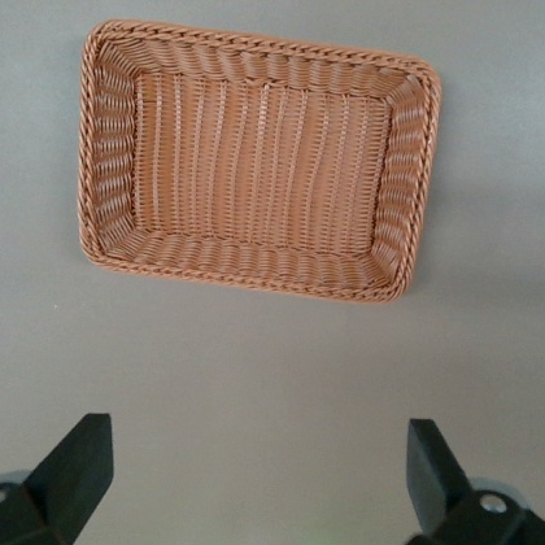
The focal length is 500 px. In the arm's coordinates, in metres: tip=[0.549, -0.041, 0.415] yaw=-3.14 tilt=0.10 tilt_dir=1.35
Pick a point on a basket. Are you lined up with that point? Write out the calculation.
Basket: at (252, 160)
Spot straight below the gripper: (291, 242)
Offset right in the image ≈ -0.041 m
Offset up in the image ≈ 0.093 m
Image right, in the arm's axes = (cos(yaw), sin(yaw)) = (cos(-3.14), sin(-3.14)) = (-1.000, -0.002)
Image up, in the arm's axes = (-sin(yaw), cos(yaw)) = (0.002, -1.000)
Move = offset right * image right + offset up * image up = -0.041 * (-1.000, -0.002) + 0.093 * (0.002, -1.000) = (0.041, -0.093) m
Target = tip + move = (0.549, -0.041) + (0.041, -0.093) = (0.590, -0.134) m
Length of the move = sqrt(0.041^2 + (-0.093)^2) = 0.102 m
Lined up (within 0.02 m)? 0.102 >= 0.02, so no
